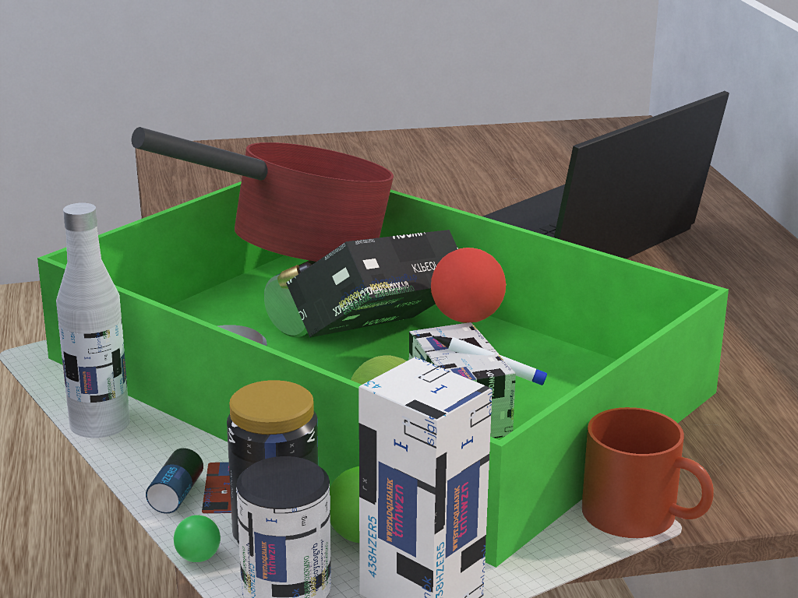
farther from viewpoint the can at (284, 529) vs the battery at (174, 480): the battery
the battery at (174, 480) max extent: 6.7 cm
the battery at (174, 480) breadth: 3.2 cm
